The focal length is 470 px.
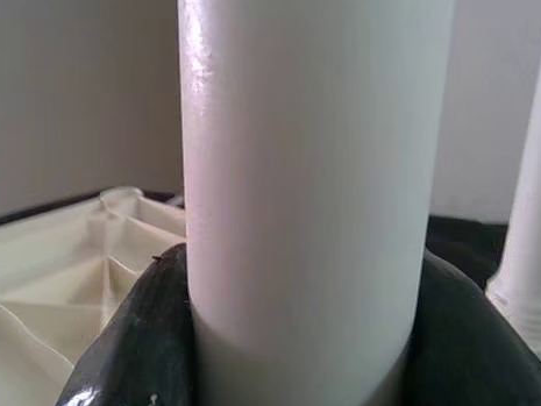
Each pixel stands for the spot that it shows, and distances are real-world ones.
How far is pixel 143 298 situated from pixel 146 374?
14 mm

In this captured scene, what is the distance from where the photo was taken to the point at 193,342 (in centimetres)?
6.9

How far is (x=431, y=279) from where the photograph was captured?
7.3 centimetres

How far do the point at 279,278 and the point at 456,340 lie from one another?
0.025m

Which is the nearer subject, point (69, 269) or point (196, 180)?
point (196, 180)

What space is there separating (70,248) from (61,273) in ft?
0.166

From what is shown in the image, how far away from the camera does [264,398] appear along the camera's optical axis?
64 millimetres

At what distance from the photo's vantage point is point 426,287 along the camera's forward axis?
0.072 meters

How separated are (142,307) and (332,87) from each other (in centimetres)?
4.0

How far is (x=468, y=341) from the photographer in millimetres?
62

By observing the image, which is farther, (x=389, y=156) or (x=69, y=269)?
(x=69, y=269)

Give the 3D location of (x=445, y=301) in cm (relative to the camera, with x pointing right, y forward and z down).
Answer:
(2.5, 6.8, 1.4)

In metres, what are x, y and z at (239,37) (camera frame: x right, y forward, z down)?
(-0.004, 0.057, -0.020)

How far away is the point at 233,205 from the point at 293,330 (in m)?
0.018

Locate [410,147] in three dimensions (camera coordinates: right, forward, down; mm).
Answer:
(18, 62, -7)

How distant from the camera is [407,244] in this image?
6.4 centimetres

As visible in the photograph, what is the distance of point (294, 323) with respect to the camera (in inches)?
2.40

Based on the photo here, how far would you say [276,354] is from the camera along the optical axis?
62mm

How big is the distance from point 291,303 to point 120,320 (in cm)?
2.5

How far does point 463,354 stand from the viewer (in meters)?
0.061
